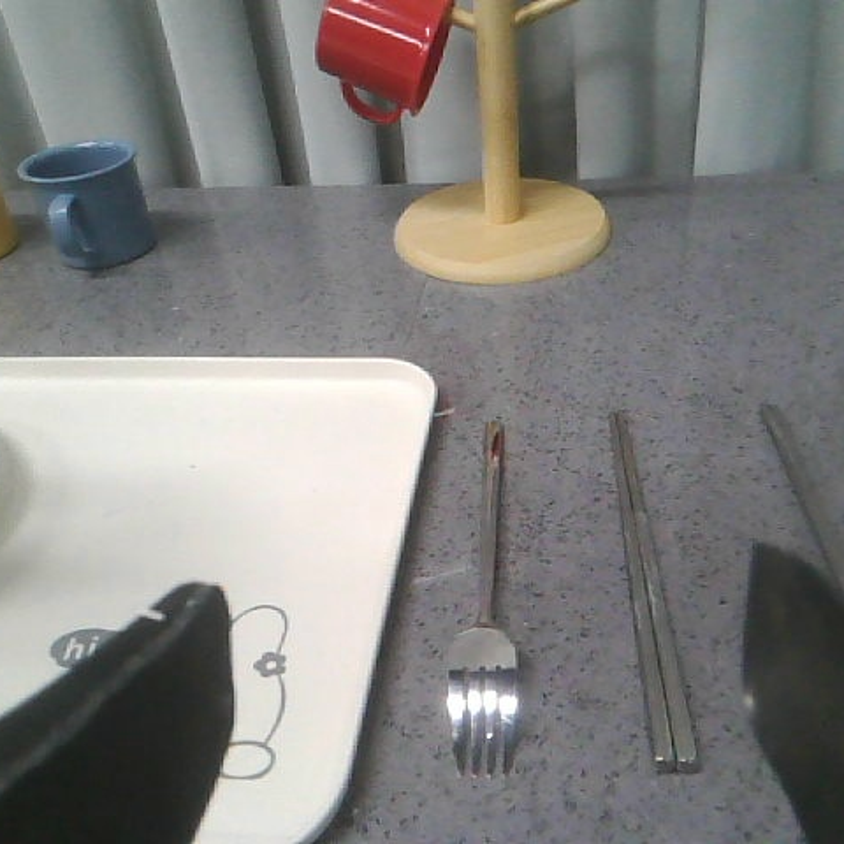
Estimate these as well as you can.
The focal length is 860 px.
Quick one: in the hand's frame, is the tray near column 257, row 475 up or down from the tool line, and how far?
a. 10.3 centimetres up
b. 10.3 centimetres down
b. 10.3 centimetres down
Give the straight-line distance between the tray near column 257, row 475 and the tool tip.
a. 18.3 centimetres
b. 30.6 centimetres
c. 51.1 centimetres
b. 30.6 centimetres
